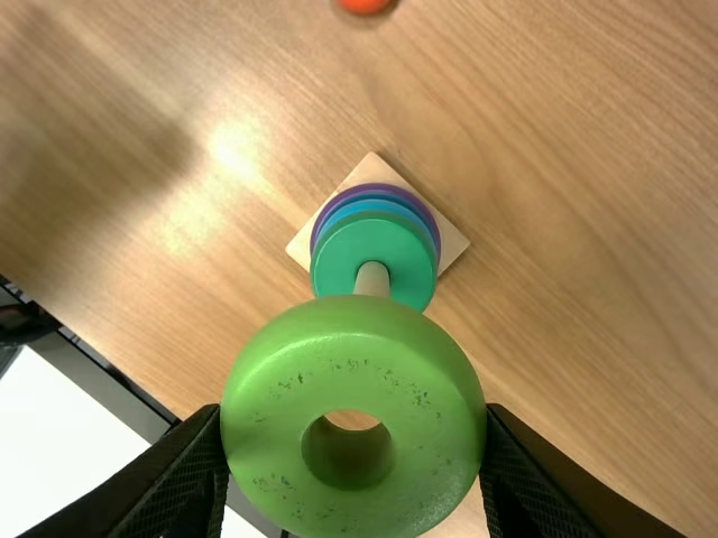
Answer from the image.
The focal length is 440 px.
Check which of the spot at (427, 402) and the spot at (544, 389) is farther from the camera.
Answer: spot at (544, 389)
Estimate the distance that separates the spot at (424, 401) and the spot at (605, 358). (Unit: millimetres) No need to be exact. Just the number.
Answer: 280
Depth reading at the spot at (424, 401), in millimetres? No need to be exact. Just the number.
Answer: 75
